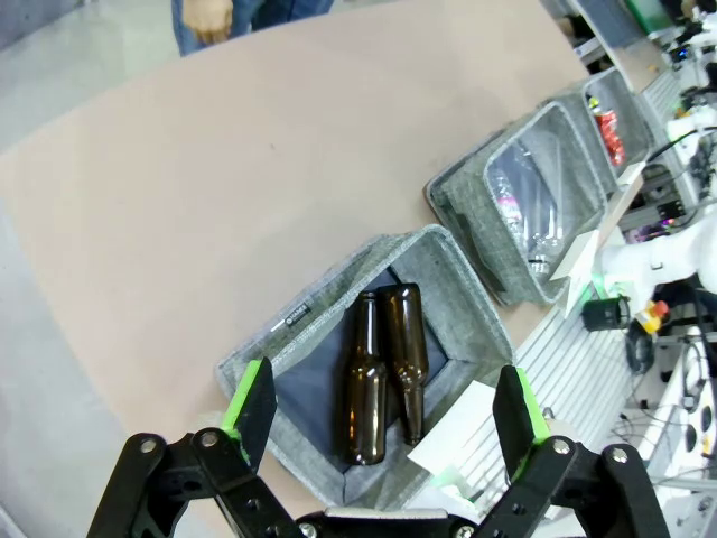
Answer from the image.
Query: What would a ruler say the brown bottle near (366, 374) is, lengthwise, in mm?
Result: 205 mm.
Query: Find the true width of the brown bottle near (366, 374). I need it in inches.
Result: 1.8 in.
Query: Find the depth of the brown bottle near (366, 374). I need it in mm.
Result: 453 mm.
